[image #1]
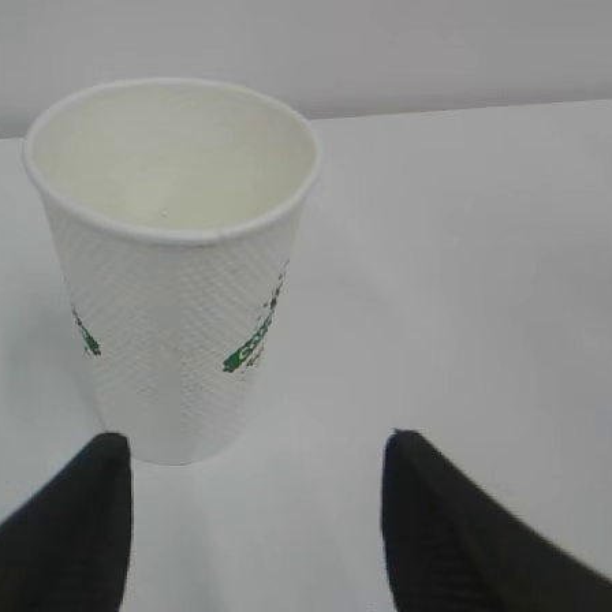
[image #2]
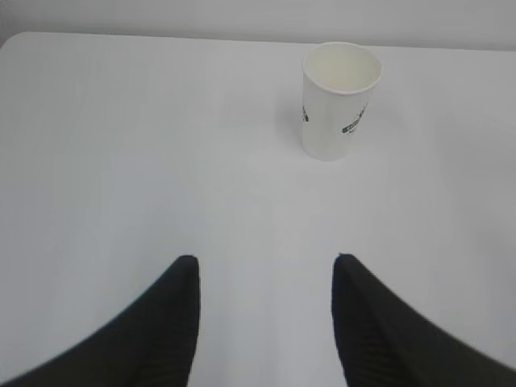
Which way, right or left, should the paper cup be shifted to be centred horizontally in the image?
left
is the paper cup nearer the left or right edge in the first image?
left
